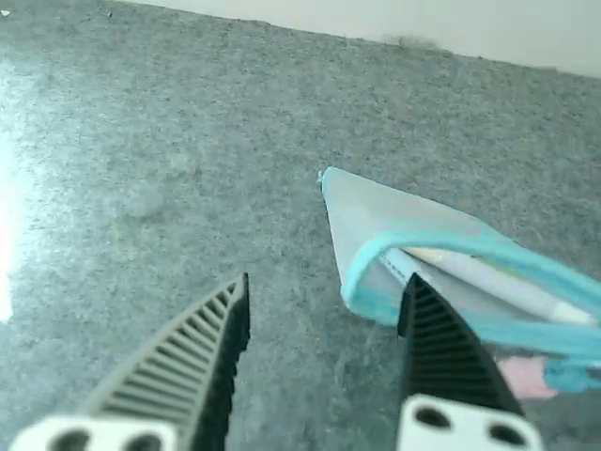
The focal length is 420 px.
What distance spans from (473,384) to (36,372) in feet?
0.867

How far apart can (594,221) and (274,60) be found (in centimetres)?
31.3

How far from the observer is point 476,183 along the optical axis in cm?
35.4

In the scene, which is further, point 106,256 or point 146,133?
point 146,133

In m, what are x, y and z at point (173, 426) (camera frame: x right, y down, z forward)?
(-0.022, 0.035, 0.076)

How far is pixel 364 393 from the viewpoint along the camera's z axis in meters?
0.263

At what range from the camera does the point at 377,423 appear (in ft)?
0.837

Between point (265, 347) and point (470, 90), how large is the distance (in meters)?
0.314

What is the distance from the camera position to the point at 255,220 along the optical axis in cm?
31.9

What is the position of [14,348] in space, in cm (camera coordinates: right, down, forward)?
(-17.5, 7.4, 26.1)

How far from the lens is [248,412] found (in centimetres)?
25.2

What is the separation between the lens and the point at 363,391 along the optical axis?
10.36 inches

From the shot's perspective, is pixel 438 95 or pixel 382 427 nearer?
pixel 382 427

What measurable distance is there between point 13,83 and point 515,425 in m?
0.443

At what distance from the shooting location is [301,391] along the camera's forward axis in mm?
261

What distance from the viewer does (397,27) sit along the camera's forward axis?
16.79 inches

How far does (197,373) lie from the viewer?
0.292ft

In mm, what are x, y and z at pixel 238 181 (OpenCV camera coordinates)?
(-48, -36, 336)

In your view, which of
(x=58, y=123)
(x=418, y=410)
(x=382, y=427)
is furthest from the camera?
(x=58, y=123)

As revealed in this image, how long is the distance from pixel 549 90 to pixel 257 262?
1.123 ft

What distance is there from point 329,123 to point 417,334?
0.999ft

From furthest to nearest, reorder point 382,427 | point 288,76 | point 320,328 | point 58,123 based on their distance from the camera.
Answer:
point 288,76, point 58,123, point 320,328, point 382,427

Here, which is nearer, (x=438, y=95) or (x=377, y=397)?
(x=377, y=397)
